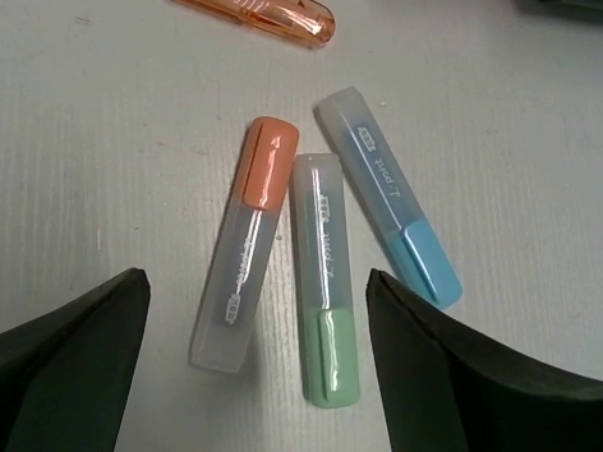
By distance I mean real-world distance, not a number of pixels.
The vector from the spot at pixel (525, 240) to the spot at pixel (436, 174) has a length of six centimetres.
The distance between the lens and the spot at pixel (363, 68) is twenty-six centimetres.
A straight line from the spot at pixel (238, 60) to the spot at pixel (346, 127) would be six centimetres long.
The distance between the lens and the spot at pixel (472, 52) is twenty-eight centimetres.
